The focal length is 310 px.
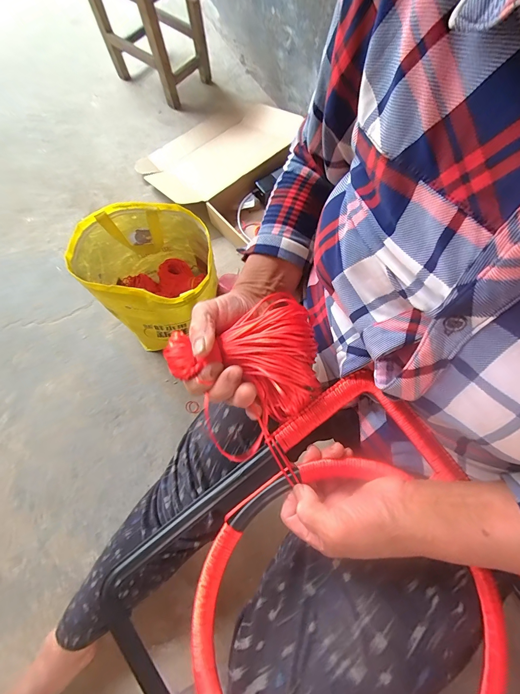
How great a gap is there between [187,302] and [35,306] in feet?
1.702

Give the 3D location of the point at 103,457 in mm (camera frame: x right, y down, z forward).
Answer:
(-350, 247, 698)

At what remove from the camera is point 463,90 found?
6.54 inches

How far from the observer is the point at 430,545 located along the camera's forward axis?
0.773ft

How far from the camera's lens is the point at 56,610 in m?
0.606

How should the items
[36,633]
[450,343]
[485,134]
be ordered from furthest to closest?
1. [36,633]
2. [450,343]
3. [485,134]

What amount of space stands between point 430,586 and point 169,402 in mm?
592

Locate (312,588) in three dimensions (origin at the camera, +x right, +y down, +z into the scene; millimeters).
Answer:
(52, 236, 304)

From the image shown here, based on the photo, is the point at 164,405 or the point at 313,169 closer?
the point at 313,169

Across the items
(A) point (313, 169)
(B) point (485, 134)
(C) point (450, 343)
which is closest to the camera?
(B) point (485, 134)

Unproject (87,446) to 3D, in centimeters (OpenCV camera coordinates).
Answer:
(-38.9, 22.4, 70.2)

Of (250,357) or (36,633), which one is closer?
(250,357)

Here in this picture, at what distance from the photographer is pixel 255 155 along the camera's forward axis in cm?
95.3

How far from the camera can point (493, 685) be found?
10.36 inches

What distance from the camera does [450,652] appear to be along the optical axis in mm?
264

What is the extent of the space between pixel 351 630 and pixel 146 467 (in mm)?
543

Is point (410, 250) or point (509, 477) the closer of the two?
point (410, 250)

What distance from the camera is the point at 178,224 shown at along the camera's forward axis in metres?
0.642

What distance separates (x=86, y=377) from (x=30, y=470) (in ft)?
0.743

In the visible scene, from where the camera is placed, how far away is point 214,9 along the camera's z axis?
95.3cm

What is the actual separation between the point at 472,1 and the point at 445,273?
0.129 metres

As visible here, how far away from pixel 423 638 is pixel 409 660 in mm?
20

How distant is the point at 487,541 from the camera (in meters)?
0.232
